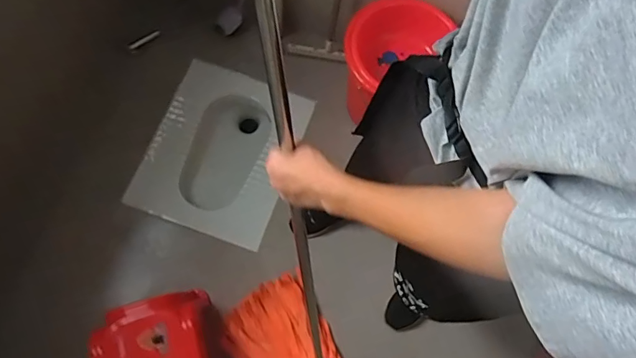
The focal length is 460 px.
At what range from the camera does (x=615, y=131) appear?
22.8cm

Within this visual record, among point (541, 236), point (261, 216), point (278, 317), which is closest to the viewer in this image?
point (541, 236)

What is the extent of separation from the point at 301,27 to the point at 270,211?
2.037 feet

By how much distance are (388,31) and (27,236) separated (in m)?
1.258

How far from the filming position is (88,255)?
1543 mm

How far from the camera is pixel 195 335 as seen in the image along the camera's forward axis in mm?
1192

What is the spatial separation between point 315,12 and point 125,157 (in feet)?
3.082

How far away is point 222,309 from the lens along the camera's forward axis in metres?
1.456

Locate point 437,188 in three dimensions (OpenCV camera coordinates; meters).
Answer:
(0.118, 0.009, 0.446)

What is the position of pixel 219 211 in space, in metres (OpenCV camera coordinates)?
(-0.317, 0.108, 1.495)

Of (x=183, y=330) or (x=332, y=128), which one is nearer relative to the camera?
(x=183, y=330)

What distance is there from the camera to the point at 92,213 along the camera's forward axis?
1.551 meters

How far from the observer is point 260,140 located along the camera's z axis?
1.579 meters

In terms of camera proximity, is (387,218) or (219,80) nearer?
(387,218)

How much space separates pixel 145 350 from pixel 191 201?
490mm

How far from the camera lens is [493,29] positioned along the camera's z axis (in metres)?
0.370

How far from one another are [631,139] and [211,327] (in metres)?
1.377

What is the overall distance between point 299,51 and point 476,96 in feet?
4.112

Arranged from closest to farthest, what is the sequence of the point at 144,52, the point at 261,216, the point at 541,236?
the point at 541,236, the point at 261,216, the point at 144,52

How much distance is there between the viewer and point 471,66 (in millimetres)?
417

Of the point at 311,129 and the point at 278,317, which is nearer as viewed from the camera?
the point at 278,317

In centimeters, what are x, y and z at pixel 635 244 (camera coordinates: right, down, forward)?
(16.8, 3.5, 23.3)

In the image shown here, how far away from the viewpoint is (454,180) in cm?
49.2
